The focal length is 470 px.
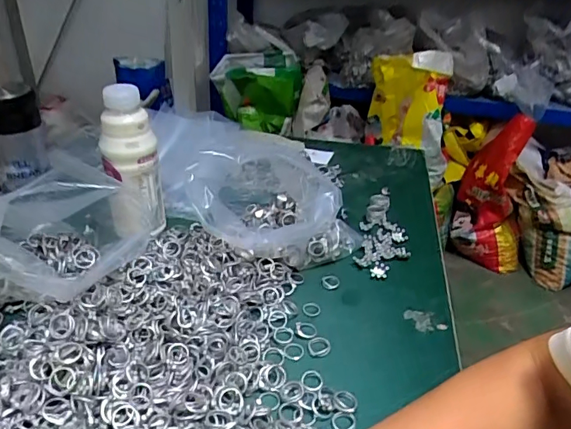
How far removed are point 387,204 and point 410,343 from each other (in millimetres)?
257

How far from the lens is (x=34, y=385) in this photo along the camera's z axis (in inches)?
15.36

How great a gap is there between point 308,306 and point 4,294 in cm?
32.2

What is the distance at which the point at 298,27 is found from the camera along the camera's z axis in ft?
5.873

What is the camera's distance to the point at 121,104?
532 mm

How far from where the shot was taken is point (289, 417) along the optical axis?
1.346 ft

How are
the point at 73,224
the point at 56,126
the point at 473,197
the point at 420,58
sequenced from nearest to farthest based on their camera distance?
the point at 73,224 → the point at 56,126 → the point at 420,58 → the point at 473,197

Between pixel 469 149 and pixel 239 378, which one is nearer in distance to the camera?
pixel 239 378

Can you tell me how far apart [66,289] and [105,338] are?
6.5 cm

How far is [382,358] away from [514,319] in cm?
136.2

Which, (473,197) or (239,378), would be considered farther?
(473,197)

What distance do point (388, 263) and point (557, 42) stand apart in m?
1.576

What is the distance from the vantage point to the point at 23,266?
431mm

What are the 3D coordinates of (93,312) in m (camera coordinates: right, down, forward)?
(-0.183, 0.094, 0.447)

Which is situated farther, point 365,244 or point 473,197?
point 473,197

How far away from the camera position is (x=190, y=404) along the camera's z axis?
0.399 meters

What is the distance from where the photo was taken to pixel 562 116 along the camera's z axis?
5.796ft

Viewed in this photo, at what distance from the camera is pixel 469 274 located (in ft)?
5.807

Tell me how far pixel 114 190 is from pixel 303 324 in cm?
24.9

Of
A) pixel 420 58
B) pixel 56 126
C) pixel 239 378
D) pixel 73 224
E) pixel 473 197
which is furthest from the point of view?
pixel 473 197

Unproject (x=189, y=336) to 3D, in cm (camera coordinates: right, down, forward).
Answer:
(-9.3, 11.8, 45.3)

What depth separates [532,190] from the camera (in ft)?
5.648

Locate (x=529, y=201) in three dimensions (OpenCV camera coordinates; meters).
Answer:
(0.905, -0.046, 1.736)
